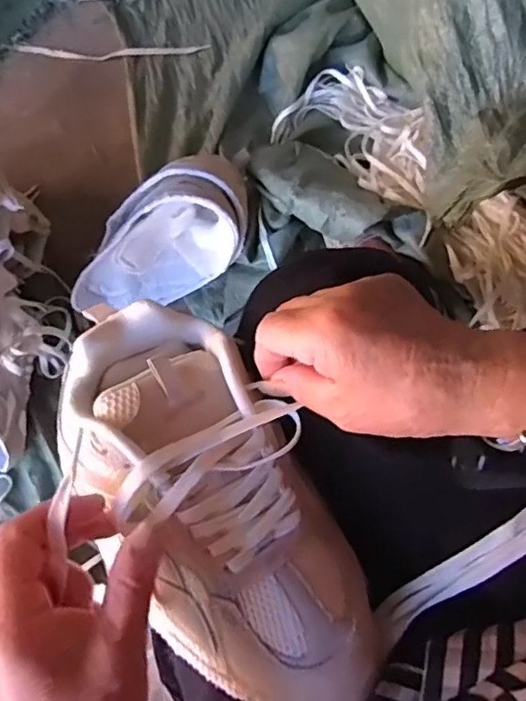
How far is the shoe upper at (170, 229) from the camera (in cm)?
73.6
